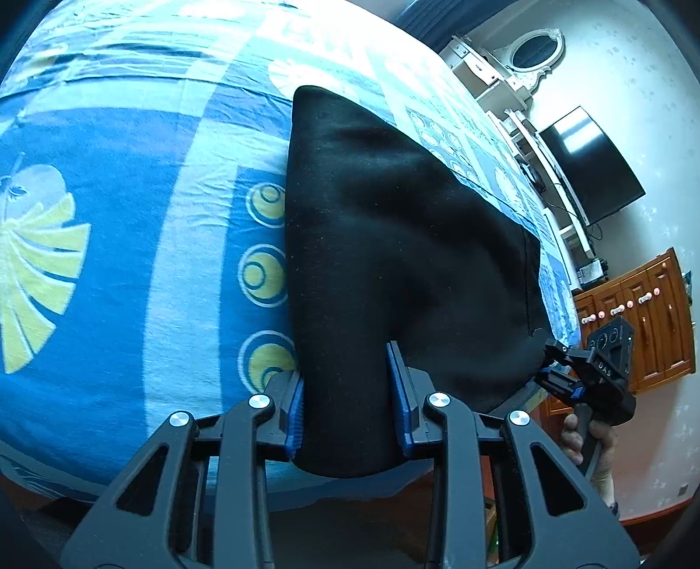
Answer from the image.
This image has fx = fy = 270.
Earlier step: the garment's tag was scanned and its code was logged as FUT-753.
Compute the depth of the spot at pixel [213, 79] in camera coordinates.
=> 17.4 cm
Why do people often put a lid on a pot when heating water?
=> A lid traps heat and steam, so the water boils faster.
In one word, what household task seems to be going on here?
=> Folding
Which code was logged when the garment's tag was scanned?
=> FUT-753
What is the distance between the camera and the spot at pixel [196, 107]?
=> 15.5 cm
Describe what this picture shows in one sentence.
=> Hand-held grippers are handling a piece of black fabric on a bed with a blue patterned cover, with a screen on the wall and wooden cabinets in the background.
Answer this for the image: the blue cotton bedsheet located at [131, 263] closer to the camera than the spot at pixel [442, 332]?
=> Yes
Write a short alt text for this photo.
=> A gripper holds the edge of a black cloth laid on a blue patterned bed.
